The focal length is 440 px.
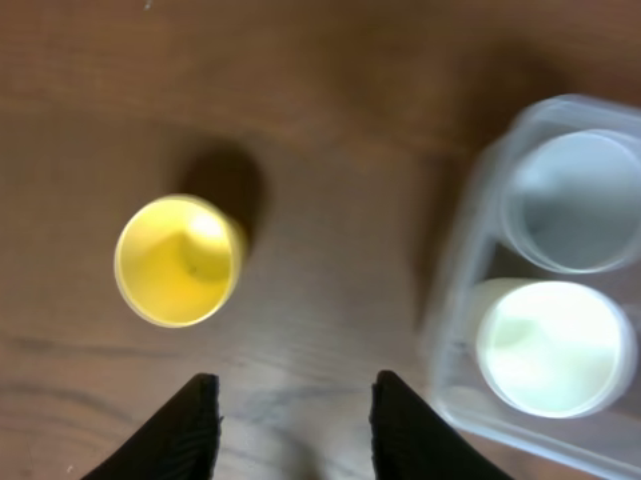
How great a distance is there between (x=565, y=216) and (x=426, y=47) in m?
0.160

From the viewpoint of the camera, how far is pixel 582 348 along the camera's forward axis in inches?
9.88

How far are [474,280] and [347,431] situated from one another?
15.4 cm

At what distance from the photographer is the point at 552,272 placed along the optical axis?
0.335 meters

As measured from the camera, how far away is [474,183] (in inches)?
13.16

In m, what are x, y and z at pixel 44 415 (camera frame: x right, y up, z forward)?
(-0.237, -0.151, 0.351)

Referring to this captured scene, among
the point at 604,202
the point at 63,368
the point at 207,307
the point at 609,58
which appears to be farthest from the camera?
the point at 63,368

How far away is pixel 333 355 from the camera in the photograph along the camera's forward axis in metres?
0.344

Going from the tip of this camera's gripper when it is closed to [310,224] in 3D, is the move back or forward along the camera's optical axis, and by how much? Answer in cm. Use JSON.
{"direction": "forward", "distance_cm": 24.3}

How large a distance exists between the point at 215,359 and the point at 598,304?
0.263 meters

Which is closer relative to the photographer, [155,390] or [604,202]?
[604,202]

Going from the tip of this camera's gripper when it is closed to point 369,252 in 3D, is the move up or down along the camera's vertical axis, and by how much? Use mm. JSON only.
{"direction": "up", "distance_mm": 24}

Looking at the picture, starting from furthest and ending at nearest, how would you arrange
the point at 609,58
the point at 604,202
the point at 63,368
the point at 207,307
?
the point at 63,368, the point at 609,58, the point at 604,202, the point at 207,307

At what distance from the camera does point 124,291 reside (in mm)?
257

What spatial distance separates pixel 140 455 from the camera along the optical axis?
0.192 feet

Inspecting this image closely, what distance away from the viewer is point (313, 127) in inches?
13.13

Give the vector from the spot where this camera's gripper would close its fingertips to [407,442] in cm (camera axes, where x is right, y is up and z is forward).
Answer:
(2.2, 0.2, -2.6)

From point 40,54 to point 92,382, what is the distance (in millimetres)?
275

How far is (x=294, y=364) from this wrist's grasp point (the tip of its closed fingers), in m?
0.259

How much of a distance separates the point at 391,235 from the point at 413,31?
6.02 inches

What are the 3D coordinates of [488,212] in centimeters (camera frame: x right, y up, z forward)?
(12.4, 2.0, 33.5)

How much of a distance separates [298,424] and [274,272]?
12.5 cm

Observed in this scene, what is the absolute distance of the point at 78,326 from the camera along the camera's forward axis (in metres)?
0.346

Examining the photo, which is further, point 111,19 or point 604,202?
point 111,19

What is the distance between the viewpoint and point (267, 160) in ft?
1.101

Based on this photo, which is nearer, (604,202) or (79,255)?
(604,202)

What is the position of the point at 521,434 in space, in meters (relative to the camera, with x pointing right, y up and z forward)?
(0.154, -0.150, 0.344)
